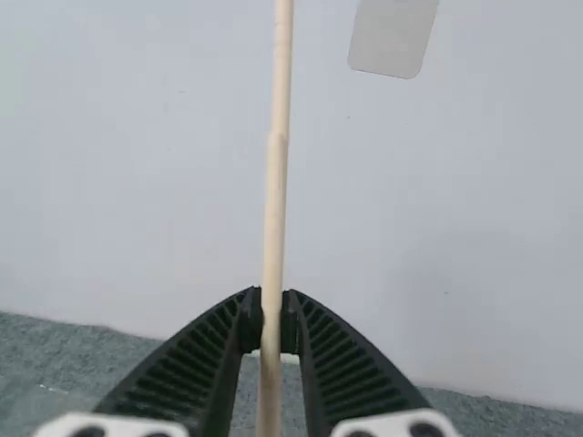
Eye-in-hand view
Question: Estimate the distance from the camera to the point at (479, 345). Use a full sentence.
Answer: Relative to the camera, the point at (479, 345) sits at a depth of 43.6 cm.

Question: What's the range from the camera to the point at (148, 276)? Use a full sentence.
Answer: The depth of the point at (148, 276) is 47.5 cm.

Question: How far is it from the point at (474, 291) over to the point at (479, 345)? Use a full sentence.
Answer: The direct distance between the point at (474, 291) and the point at (479, 345) works out to 6.9 cm.

